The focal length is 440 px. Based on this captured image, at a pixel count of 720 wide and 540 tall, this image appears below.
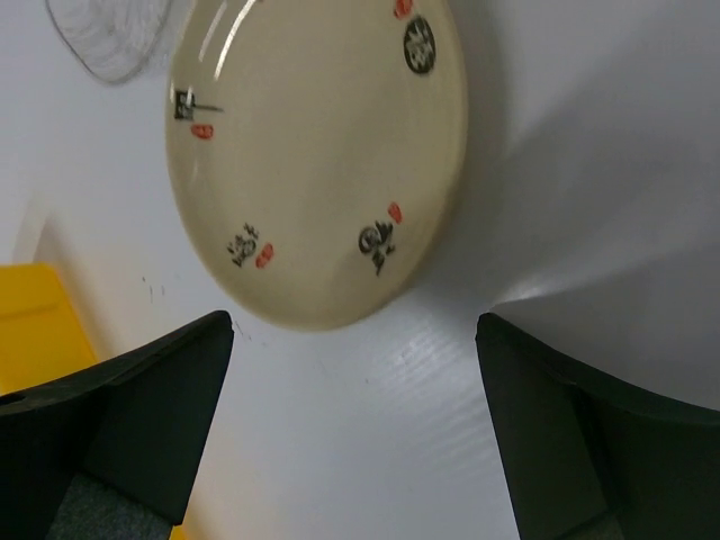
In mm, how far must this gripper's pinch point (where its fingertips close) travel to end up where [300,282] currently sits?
48

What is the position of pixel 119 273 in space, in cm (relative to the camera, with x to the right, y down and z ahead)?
(-16.9, 0.5, 29.5)

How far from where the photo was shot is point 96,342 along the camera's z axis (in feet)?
1.098

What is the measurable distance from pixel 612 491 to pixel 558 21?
120mm

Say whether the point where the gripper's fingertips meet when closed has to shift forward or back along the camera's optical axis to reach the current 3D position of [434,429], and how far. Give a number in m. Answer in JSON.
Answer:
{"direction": "forward", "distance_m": 0.020}

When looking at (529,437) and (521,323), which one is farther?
(521,323)

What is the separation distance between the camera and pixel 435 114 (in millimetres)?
143

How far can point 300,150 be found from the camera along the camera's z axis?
0.600ft

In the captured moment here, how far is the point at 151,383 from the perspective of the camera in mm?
95

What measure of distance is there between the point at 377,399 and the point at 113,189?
22.3 centimetres

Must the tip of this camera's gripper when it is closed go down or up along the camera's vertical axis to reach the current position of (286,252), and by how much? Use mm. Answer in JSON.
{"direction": "up", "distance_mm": 25}

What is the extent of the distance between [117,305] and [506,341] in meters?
0.283

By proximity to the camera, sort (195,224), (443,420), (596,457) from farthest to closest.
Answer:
(195,224), (443,420), (596,457)

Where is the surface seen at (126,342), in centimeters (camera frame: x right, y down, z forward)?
(-16.9, 5.3, 30.5)

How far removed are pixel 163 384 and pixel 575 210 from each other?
12.0 cm

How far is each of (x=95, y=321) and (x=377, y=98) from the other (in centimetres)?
28.9

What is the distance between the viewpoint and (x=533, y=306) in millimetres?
141

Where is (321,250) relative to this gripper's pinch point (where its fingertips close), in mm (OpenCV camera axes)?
(-14, -26, 35)

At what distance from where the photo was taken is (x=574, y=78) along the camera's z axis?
0.407 feet

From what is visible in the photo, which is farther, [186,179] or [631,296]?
[186,179]

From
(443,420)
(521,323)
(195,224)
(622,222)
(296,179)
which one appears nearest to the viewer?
(622,222)

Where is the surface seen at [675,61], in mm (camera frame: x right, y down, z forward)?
(77, -52, 110)

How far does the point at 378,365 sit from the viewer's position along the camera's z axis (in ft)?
0.591

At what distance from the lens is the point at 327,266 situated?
0.182 metres

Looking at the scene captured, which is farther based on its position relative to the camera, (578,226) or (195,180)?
(195,180)

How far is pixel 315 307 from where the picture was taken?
17.9 cm

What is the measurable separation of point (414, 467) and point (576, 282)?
0.099 m
